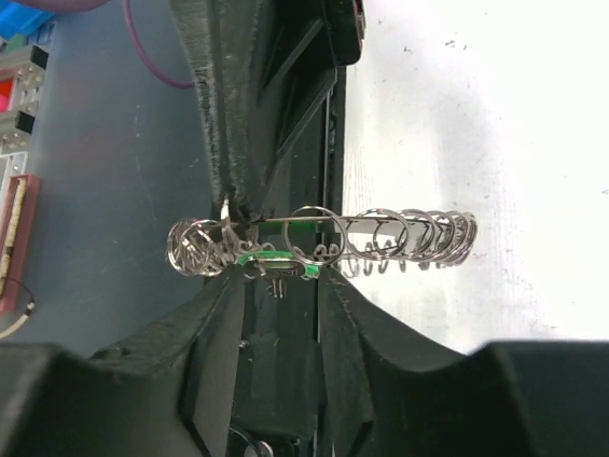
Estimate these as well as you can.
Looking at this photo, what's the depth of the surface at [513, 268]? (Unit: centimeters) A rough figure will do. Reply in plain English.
36 cm.

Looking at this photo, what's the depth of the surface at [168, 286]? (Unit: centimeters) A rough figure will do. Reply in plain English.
49 cm.

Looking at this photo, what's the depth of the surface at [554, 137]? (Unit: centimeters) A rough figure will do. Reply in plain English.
37 cm.

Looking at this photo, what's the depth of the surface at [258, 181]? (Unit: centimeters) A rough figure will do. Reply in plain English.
14 cm.

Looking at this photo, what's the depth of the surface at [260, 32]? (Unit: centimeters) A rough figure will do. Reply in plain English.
13 cm.

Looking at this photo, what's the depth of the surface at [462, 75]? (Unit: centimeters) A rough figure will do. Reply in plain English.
41 cm.

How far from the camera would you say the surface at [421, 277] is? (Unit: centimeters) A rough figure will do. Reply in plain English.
Somewhere near 39 cm.

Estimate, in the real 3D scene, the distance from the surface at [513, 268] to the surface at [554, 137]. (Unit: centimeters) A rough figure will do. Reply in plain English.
Somewhere around 12 cm.

